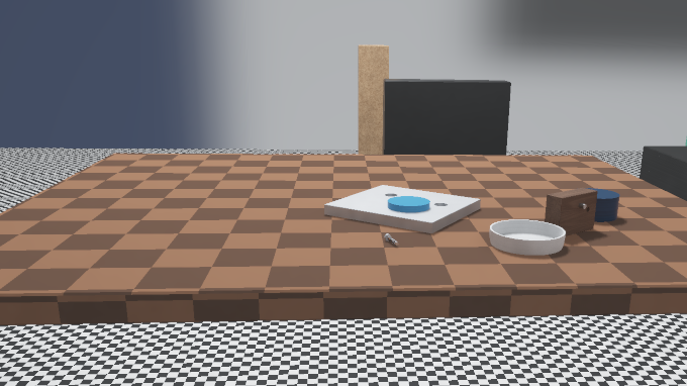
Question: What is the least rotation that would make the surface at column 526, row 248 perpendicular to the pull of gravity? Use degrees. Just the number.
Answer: 84

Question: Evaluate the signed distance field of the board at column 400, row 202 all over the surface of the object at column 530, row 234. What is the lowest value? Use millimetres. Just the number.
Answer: 66

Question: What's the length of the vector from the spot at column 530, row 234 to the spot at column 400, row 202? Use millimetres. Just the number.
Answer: 166

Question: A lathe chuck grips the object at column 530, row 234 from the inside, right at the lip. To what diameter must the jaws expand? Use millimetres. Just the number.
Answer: 79

